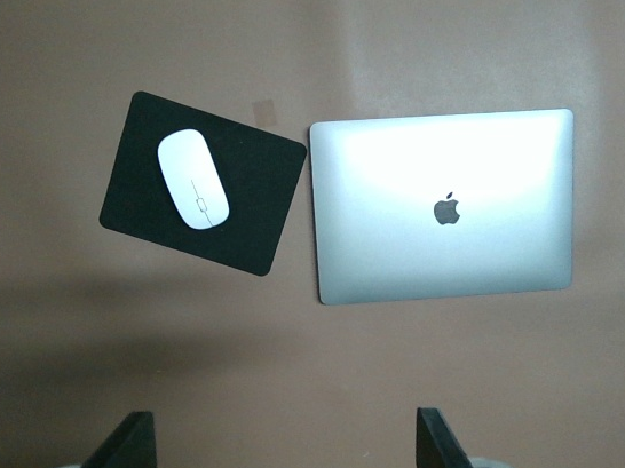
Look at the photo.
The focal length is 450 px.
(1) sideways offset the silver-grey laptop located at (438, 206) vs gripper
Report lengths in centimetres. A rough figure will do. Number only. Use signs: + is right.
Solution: 15
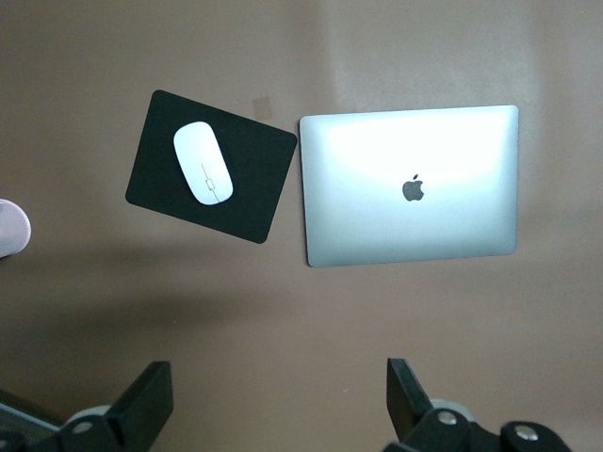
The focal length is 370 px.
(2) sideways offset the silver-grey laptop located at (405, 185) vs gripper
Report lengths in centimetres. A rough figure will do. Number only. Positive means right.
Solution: 15
